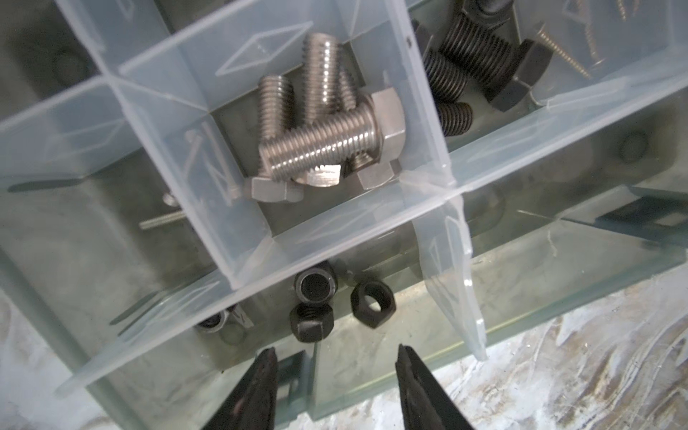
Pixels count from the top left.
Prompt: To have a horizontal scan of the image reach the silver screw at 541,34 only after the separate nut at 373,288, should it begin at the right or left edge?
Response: left

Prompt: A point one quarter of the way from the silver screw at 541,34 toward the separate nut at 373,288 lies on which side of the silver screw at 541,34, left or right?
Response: left

